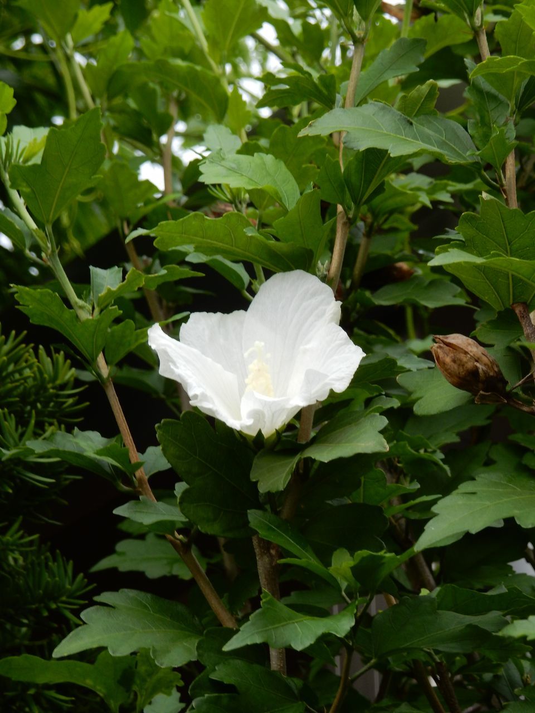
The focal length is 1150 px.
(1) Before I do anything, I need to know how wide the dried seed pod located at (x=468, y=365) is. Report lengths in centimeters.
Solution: 1.6 cm
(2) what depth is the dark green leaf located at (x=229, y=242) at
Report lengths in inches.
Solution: 15.5 in
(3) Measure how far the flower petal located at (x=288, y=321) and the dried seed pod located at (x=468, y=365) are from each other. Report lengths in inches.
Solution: 2.5 in
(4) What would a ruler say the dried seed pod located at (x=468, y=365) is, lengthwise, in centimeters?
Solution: 3.0 cm
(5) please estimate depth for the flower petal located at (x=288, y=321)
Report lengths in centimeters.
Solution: 39.6 cm
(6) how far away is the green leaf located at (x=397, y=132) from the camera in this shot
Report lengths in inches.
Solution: 15.6 in
